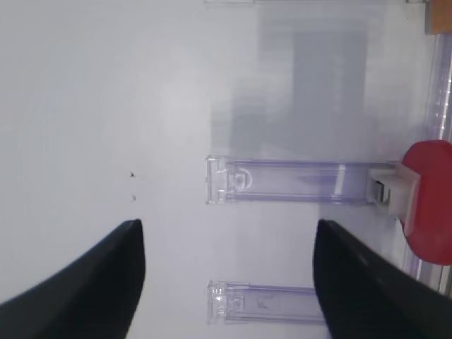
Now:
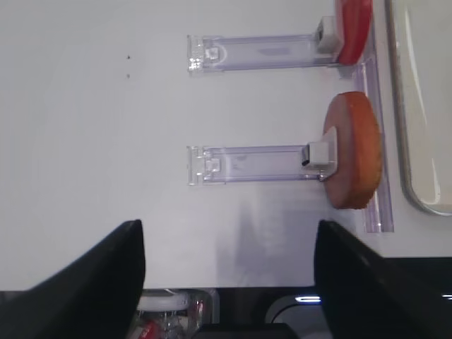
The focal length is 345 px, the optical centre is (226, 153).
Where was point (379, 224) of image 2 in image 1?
out of view
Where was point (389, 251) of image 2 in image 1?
out of view
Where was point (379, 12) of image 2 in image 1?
out of view
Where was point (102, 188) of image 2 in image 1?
hidden
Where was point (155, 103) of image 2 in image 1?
[170, 235]
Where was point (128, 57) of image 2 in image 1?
[134, 179]
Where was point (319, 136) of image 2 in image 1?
hidden
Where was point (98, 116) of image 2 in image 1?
hidden
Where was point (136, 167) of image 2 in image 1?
[154, 299]
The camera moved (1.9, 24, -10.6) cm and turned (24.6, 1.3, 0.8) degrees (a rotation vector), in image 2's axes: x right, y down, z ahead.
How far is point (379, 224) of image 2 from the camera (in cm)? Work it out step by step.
Same point in image 1: out of view, so can't triangulate
Estimated depth ≈ 31.7 cm
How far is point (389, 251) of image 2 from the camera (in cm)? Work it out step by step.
Same point in image 1: out of view, so can't triangulate
Estimated depth ≈ 31.6 cm
